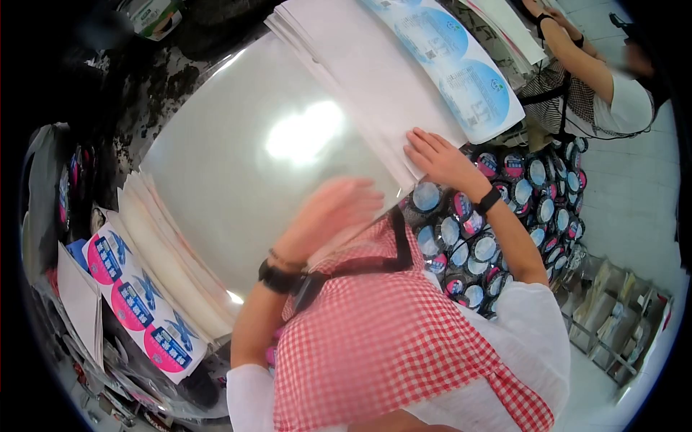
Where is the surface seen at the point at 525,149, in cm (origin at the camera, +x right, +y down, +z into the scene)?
(102.7, -42.3, 101.3)

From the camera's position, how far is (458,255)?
3.837ft

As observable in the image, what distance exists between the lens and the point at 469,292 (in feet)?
4.206

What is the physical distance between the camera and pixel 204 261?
380 mm

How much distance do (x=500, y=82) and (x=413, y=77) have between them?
191 mm

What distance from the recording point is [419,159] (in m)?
0.388

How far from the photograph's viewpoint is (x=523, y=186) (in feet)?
3.380

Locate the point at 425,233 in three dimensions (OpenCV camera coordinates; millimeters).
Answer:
(341, 70, 1059)

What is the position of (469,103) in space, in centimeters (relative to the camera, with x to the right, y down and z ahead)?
(22.3, -22.8, 35.2)

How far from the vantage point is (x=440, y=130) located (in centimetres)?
41.4

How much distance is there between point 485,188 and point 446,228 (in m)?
0.769

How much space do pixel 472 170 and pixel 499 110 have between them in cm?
15.6

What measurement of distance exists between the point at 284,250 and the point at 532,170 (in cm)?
138.4

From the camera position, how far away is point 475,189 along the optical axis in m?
0.356

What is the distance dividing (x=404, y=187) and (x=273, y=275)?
0.919 feet

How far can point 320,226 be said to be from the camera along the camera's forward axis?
0.970 feet

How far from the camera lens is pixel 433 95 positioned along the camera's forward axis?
1.280ft
